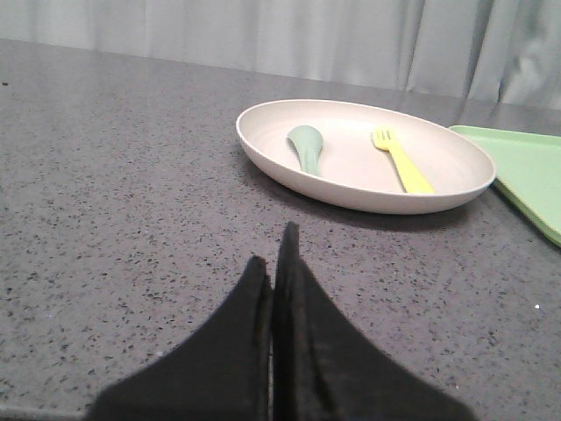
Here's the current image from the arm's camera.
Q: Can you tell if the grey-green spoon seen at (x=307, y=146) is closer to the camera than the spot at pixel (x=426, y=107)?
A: Yep.
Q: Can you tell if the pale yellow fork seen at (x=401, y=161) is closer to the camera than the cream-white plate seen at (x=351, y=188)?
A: Nope.
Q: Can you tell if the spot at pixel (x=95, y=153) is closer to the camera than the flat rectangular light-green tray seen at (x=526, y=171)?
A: Yep.
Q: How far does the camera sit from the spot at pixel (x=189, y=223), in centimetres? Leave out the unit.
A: 28.1
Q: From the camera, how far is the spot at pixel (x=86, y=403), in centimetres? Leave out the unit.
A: 16.2
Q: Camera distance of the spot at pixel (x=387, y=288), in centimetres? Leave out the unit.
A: 24.5
